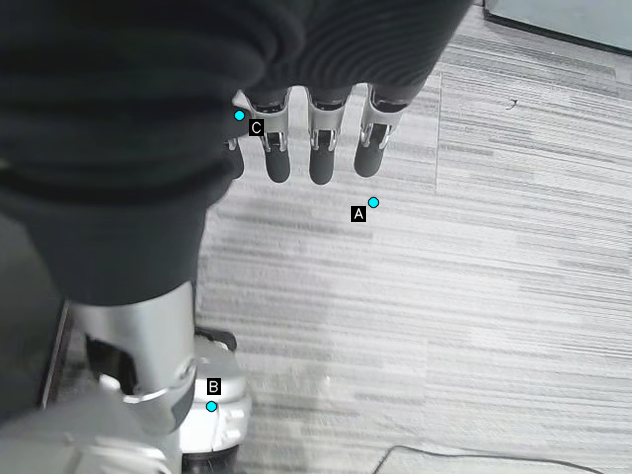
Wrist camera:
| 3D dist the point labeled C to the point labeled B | 31.7cm |
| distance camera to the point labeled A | 65.7cm |
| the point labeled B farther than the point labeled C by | 24.4cm |
